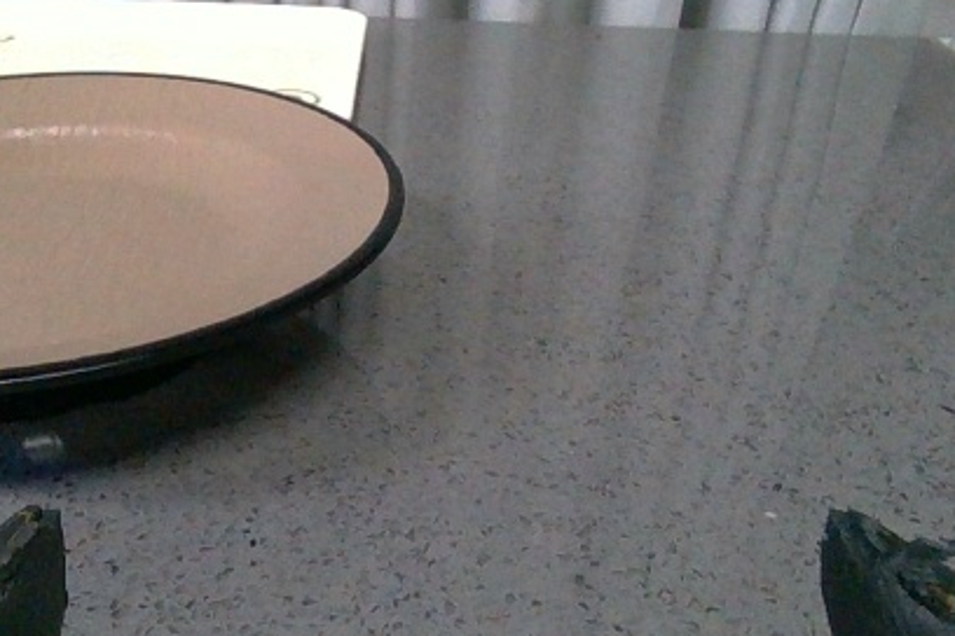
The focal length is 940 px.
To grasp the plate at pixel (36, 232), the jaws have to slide left.
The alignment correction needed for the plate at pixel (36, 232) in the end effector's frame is 0.112 m to the left and 0.058 m down.
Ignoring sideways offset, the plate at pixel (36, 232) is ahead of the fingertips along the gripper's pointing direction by 0.208 m.
